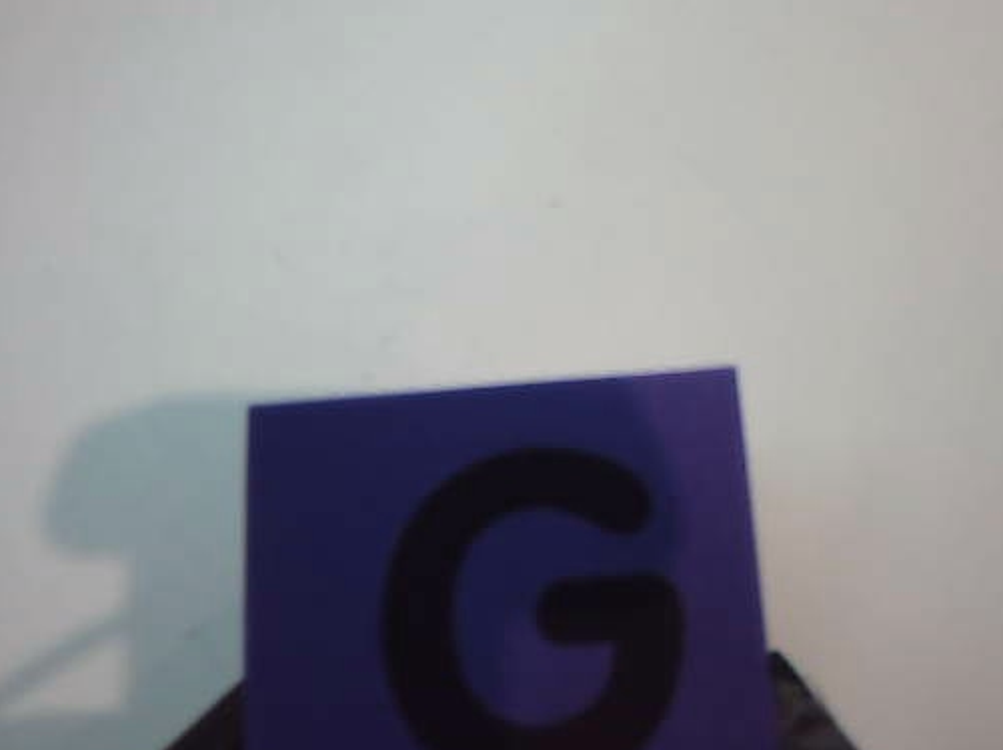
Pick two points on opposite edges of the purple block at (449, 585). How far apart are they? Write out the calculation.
Actual span: about 4.7 cm
Opposite edges: (249, 585), (757, 585)
Apparent span = 757 - 249 = 508 px
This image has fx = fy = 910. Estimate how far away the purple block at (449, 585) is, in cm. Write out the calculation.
Distance from the camera = focal length * actual span / apparent span = 910 * 4.7 / 508 = 8.4 cm
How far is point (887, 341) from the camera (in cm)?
17.7
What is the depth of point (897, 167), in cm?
18.6
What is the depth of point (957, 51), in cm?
19.4
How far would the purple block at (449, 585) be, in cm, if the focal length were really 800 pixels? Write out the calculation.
Distance from the camera = focal length * actual span / apparent span = 800 * 4.7 / 508 = 7.4 cm
